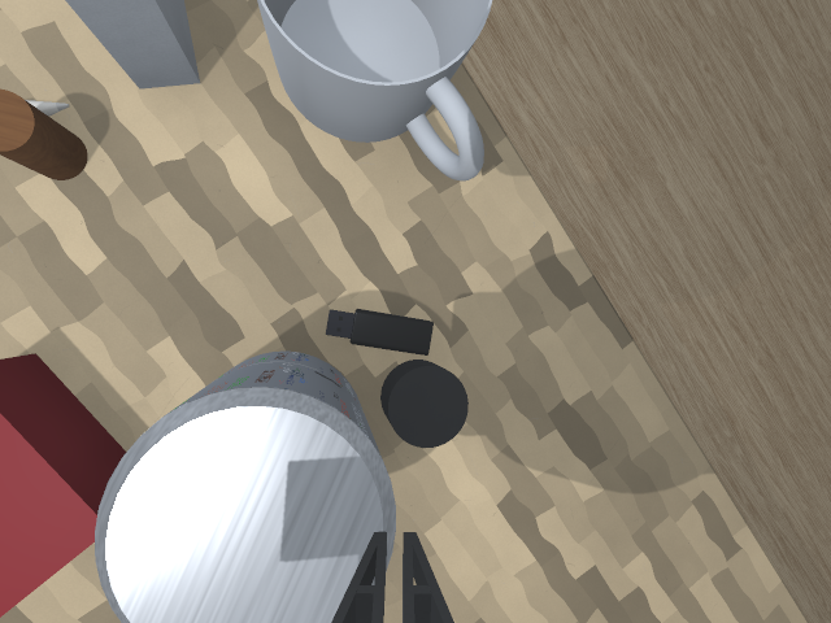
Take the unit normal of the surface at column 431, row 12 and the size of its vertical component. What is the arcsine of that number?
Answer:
Approx. 4°
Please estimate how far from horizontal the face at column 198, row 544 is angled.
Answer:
Approx. 0°
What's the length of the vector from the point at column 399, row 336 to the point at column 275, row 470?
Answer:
Approx. 11.6 cm
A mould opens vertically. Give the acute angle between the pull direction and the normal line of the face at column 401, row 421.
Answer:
Approx. 0°
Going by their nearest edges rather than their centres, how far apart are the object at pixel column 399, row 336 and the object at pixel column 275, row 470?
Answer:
Approx. 1.1 cm
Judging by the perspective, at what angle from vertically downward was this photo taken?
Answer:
Approx. 11°
